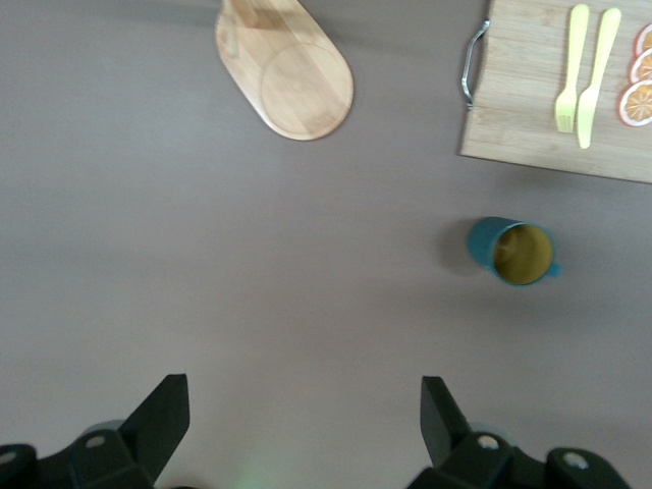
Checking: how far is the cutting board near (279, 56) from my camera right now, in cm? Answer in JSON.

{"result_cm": 53.7}

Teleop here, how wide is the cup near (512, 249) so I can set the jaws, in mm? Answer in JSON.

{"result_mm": 112}

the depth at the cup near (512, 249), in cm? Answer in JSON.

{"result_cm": 56.8}

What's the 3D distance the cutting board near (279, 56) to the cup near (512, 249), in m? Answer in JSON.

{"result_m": 0.425}

